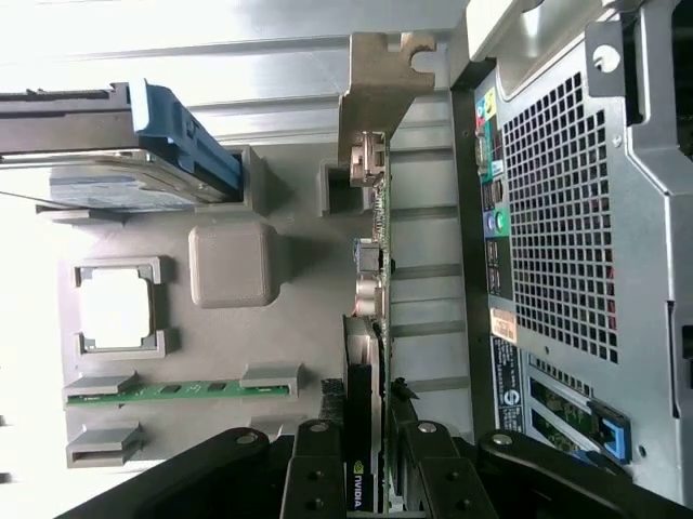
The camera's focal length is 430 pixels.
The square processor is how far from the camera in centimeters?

27.0

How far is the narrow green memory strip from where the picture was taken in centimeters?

27.4

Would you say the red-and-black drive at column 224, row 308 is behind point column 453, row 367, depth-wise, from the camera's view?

Not visible

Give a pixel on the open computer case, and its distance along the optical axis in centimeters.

column 563, row 216, 18.9 cm

